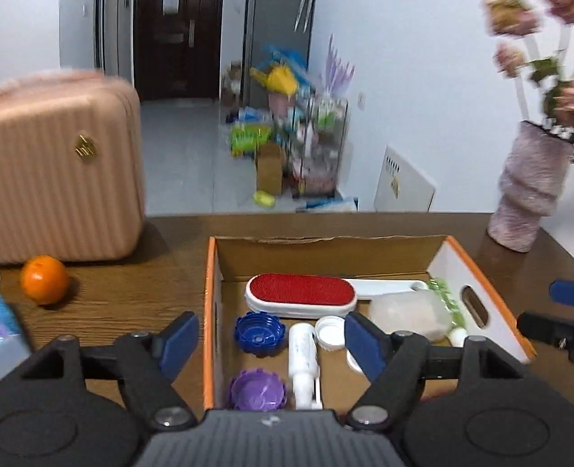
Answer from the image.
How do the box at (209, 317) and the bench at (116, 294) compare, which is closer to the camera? the box
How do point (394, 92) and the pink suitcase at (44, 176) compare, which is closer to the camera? the pink suitcase at (44, 176)
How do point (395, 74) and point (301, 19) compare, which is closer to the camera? point (395, 74)
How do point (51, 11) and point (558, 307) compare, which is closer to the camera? point (558, 307)
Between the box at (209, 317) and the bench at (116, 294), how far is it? 17.8 centimetres
